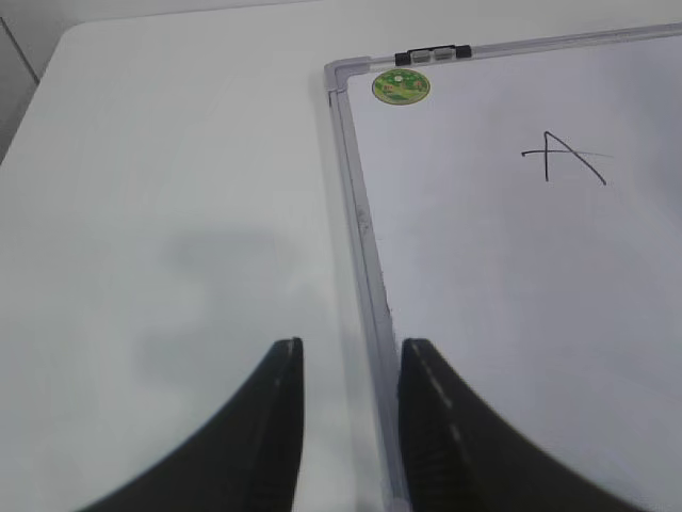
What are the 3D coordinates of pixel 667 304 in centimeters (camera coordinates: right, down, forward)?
(22.7, 4.6, 36.8)

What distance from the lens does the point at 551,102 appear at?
504mm

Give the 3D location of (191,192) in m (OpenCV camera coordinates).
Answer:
(-0.131, -0.040, 0.458)

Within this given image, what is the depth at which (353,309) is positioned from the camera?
1.241 ft

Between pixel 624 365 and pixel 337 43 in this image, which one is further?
pixel 337 43

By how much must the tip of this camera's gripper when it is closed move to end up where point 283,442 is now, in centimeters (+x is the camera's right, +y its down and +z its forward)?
(-1.3, 0.0, -2.9)

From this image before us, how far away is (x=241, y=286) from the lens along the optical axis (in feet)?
1.298

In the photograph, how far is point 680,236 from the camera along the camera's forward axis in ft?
1.321

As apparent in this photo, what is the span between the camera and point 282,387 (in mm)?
92

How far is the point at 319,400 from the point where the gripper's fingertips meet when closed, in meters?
0.231

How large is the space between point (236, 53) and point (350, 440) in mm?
434

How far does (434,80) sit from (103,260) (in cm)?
35.3

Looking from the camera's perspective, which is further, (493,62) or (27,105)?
(27,105)

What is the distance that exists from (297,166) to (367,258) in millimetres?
119

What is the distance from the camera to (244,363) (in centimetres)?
35.8

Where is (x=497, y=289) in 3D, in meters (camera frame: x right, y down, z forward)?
(0.113, 0.037, 0.382)

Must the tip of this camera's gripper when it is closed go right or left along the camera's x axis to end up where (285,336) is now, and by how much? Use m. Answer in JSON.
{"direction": "left", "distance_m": 0.042}

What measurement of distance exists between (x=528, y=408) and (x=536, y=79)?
1.113ft

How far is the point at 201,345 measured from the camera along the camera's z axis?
0.368 metres

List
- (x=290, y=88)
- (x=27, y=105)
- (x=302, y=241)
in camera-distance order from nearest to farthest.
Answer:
(x=302, y=241)
(x=290, y=88)
(x=27, y=105)

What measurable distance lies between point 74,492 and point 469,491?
32.6 centimetres

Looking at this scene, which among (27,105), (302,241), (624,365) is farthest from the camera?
(27,105)

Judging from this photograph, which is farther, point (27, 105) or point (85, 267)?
point (27, 105)

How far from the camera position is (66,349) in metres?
0.371

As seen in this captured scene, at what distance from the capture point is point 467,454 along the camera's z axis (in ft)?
0.241

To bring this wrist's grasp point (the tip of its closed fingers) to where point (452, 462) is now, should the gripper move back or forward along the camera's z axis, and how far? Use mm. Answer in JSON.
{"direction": "back", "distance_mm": 47}

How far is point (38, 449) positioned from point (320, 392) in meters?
0.178
